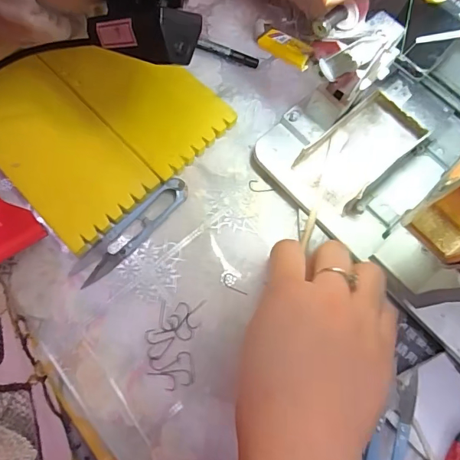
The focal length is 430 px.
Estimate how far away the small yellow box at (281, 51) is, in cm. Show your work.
Endpoints: (258, 36), (308, 63)
True size ~ 3.7 cm
Size in pixels = sqrt((308 - 258)**2 + (63 - 36)**2) = 57 px
Distance from the camera = focal length * true size / size in pixels = 430 * 3.7 / 57 = 27.9 cm
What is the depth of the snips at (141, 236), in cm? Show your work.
Endpoints: (75, 275), (181, 179)
True size ~ 10.4 cm
Size in pixels = sqrt((181 - 75)**2 + (275 - 179)**2) = 143 px
Distance from the camera = focal length * true size / size in pixels = 430 * 10.4 / 143 = 31.3 cm
